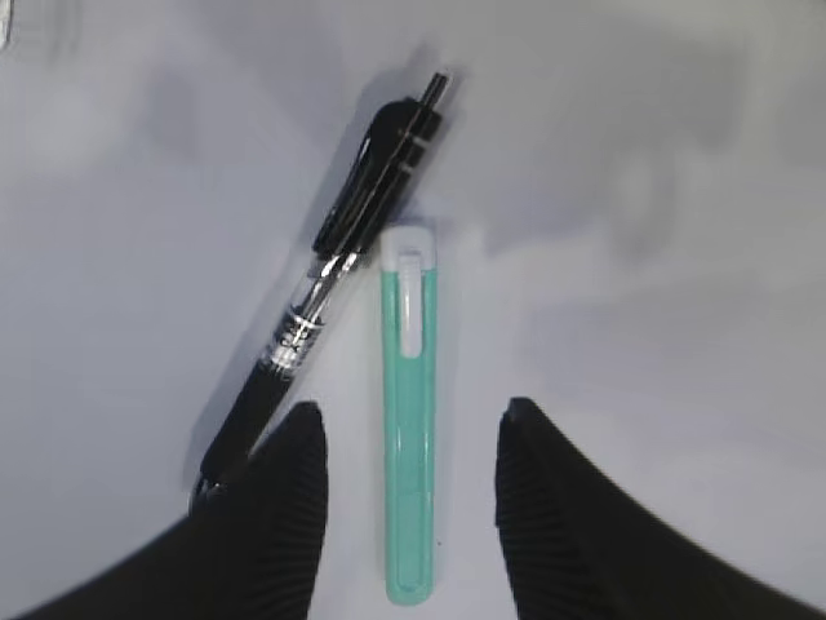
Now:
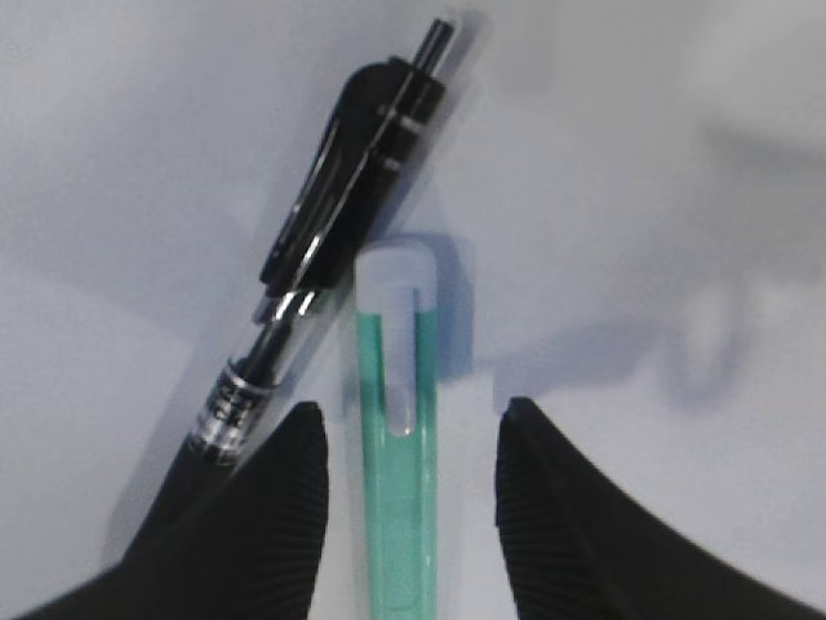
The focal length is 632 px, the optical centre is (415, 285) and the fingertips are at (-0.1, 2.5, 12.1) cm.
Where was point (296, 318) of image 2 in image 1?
[339, 273]
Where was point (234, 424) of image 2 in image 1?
[294, 349]
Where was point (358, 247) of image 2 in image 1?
[382, 224]
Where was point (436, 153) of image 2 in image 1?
[436, 161]
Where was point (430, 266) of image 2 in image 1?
[433, 238]
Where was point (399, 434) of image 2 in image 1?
[410, 357]
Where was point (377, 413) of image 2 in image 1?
[395, 340]
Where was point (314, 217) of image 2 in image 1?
[352, 204]
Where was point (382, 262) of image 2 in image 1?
[400, 236]
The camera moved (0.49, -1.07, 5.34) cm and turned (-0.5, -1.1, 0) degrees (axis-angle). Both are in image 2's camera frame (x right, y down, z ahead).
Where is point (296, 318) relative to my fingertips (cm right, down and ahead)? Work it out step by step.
In image 1: (339, 273)
Lens distortion: small
Without the rotation = (339, 273) rotated by (0.5, 1.1, 0) degrees = (351, 268)
Shift in x = 351 - 296 = 55 px
Pixels from centre = 351 - 415 = -64 px
Depth = (focal length * move right - pixels from centre * move ahead) / shift = (632 * 0.49 - (-64) * 5.34) / 55 = (309.68 - (-341.76)) / 55 = 651.44 / 55 = 11.8 cm
Right of the camera = (x - centre x) * depth / focal length = (296 - 415) * 11.8 / 632 = -2.2 cm
Down from the camera = (y - centre y) * depth / focal length = (318 - 285) * 11.8 / 632 = 0.6 cm
Offset = (right, down, depth) - fingertips = (-2.2, 0.6, 11.8) - (-0.1, 2.5, 12.1) = (-2.1, -1.9, -0.3) cm
Would closing now pinch that exact spot? no
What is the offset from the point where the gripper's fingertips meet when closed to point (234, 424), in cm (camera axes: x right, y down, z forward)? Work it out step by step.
In image 1: (294, 349)
Lens distortion: small
Without the rotation = (294, 349) rotated by (0.5, 1.1, 0) degrees = (307, 343)
Shift in y = 343 - 424 = -81 px
Pixels from centre = 343 - 285 = 58 px
Depth = (focal length * move down - pixels from centre * move ahead) / shift = (632 * (-1.07) - 58 * 5.34) / (-81) = (-676.24 - 309.72) / (-81) = -985.96 / (-81) = 12.2 cm
Right of the camera = (x - centre x) * depth / focal length = (234 - 415) * 12.2 / 632 = -3.5 cm
Down from the camera = (y - centre y) * depth / focal length = (424 - 285) * 12.2 / 632 = 2.7 cm
Offset = (right, down, depth) - fingertips = (-3.5, 2.7, 12.2) - (-0.1, 2.5, 12.1) = (-3.4, 0.2, 0.1) cm
Would closing now pinch that exact spot? maybe
